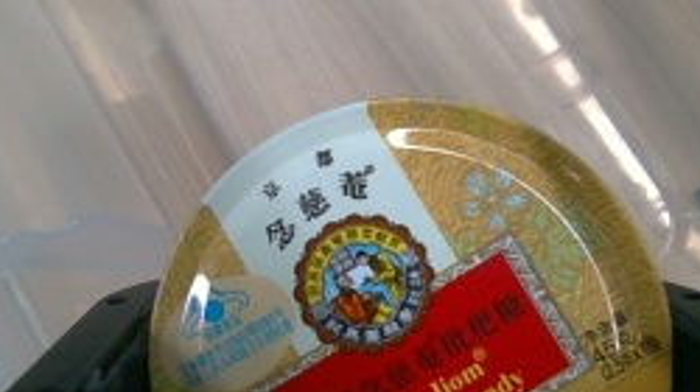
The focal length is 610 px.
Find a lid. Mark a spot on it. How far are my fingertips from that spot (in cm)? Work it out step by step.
Where the fingertips would meet: at (391, 304), depth ≈ 11.2 cm
Lid: at (413, 320), depth ≈ 7.5 cm
Forward = object depth − fingertip depth = 7.5 − 11.2 = -3.7 cm
Right of the fingertips ≈ 0.0 cm
Down from the fingertips ≈ 0.0 cm
Straight-line distance = √(forward² + right² + down²) = √((-3.7)² + 0.0² + 0.0²) = 3.7 cm
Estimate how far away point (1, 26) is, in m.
0.202
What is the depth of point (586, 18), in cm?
18.3
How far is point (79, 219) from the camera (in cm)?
19.8
